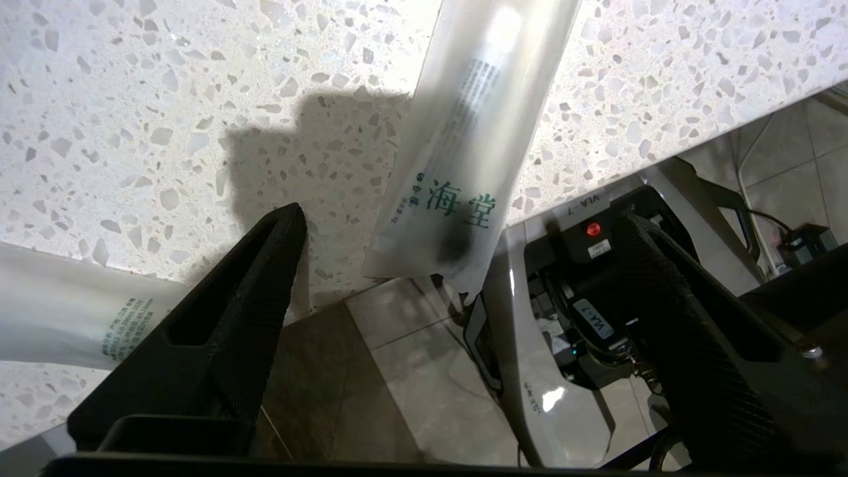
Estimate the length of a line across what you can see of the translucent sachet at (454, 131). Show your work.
Actual size ≈ 3.5 cm
Opposite edges: (408, 116), (525, 155)
Apparent size = √((525 − 408)² + (155 − 116)²) = 123 px
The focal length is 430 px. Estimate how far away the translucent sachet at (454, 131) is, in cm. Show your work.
Distance = focal length × actual size ÷ apparent size = 430 × 3.5 ÷ 123 = 12.2 cm
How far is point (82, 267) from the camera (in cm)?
12.4
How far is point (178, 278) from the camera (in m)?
0.130
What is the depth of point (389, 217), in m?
0.124
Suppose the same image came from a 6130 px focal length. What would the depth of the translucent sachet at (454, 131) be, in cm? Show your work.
Distance = focal length × actual size ÷ apparent size = 6130 × 3.5 ÷ 123 = 174.4 cm
